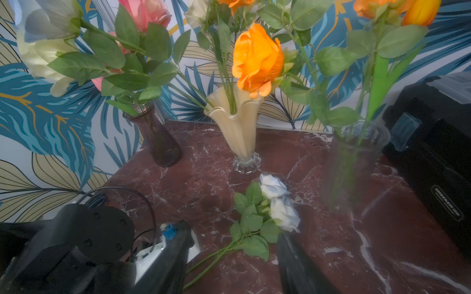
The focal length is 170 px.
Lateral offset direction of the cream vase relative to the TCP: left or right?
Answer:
right
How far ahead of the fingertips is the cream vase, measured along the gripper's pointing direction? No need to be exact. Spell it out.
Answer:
three hundred two millimetres
